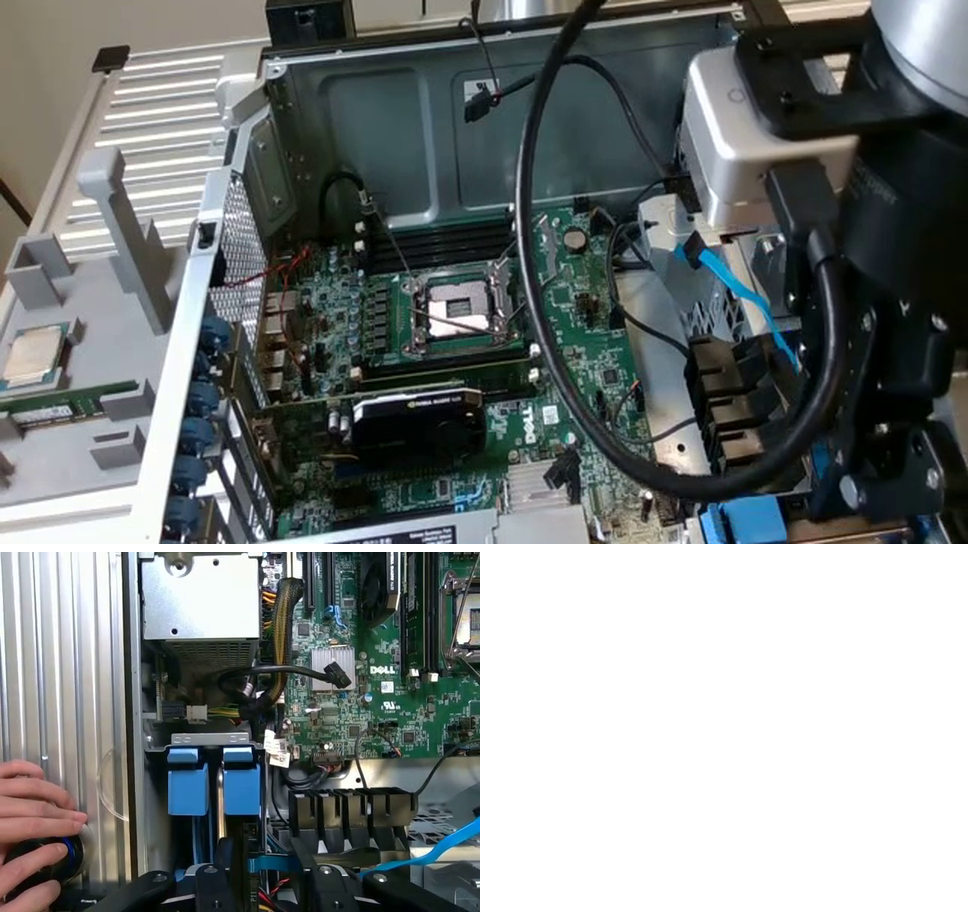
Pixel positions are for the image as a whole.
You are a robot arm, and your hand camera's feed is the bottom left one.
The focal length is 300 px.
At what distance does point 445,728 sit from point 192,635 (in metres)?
0.294

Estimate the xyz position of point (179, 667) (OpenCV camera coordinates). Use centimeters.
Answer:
(-4.1, -4.6, 20.2)

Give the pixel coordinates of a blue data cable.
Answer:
(443,848)

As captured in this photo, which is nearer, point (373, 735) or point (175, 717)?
point (175, 717)

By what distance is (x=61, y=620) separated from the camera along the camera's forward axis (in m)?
0.328

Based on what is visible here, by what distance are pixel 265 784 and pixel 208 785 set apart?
0.035 metres

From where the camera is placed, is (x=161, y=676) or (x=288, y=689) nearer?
(x=161, y=676)

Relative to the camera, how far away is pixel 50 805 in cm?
29.3

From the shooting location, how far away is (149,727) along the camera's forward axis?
0.595 ft

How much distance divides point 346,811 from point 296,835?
0.147ft

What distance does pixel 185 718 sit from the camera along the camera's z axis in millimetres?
222

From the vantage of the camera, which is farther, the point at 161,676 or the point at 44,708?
the point at 44,708

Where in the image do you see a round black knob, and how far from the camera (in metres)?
(56,871), 0.287 metres

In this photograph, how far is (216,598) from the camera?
159 mm

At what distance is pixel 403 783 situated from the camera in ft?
1.081

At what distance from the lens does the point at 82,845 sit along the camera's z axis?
31.4cm

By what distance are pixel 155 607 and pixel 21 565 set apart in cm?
28.6

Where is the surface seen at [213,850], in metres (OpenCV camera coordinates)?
(-0.017, 0.075, 0.193)

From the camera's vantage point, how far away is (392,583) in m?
0.237
